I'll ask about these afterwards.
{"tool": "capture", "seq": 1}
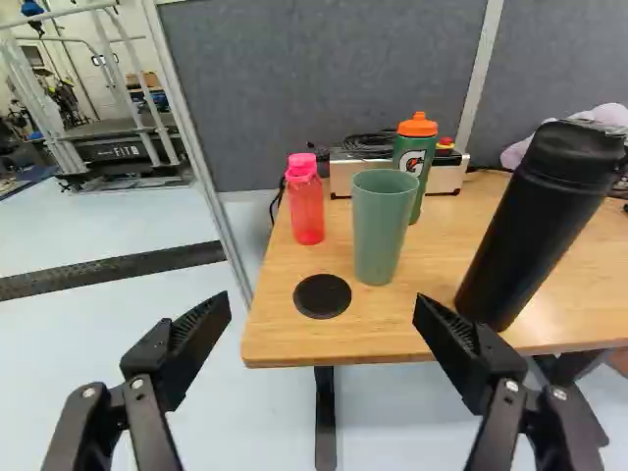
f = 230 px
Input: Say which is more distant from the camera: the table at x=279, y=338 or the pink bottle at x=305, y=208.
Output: The pink bottle.
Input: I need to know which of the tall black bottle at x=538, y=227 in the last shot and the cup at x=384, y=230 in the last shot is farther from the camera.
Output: The cup.
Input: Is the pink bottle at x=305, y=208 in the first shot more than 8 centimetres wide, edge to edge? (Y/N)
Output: N.
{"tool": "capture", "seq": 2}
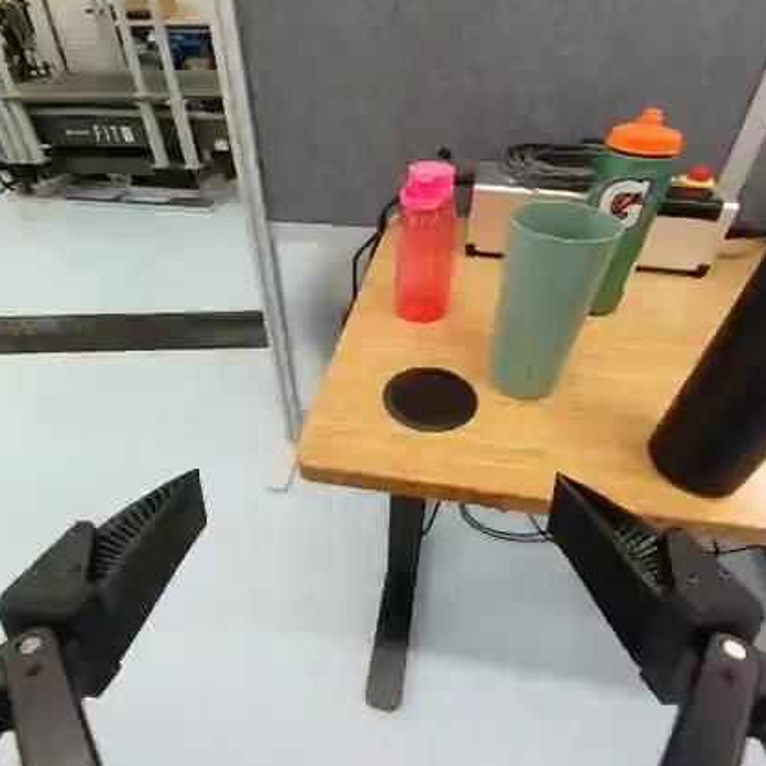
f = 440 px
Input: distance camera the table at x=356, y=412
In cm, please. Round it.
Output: Approx. 43 centimetres.
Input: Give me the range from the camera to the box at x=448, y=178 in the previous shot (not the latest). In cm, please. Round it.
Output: Approx. 60 centimetres.
